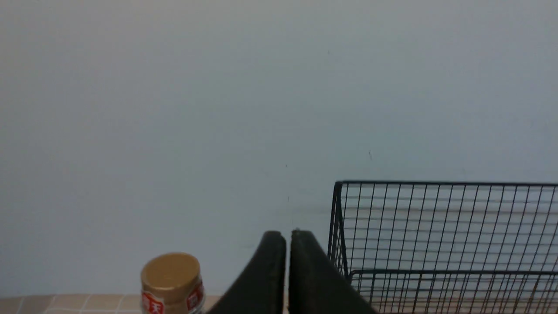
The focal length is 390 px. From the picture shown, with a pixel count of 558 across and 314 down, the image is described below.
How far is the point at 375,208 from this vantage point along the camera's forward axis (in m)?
0.507

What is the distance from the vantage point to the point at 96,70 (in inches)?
17.87

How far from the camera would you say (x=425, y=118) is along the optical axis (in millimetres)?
474

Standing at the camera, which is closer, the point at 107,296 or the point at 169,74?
the point at 169,74

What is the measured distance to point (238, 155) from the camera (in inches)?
19.55

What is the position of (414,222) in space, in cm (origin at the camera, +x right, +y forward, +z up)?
(17.5, 51.6, -7.9)

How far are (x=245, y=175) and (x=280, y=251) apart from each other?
0.410 m

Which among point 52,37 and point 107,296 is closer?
point 52,37

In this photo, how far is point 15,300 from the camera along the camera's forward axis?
1.896ft

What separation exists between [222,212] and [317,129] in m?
0.170

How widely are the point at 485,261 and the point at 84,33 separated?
1.888 ft

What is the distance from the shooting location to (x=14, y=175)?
1.672ft

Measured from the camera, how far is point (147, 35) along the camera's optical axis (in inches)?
17.29

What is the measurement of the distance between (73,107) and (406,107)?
1.304 feet

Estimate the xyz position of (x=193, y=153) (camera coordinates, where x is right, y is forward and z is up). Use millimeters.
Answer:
(-109, 496, 11)

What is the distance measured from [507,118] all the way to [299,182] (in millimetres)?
262

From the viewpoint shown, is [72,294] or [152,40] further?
[72,294]

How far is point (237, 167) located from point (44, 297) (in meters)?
0.362

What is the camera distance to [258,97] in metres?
0.465

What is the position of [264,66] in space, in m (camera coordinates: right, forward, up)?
(-0.019, 0.452, 0.109)

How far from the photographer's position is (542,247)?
52.8 centimetres
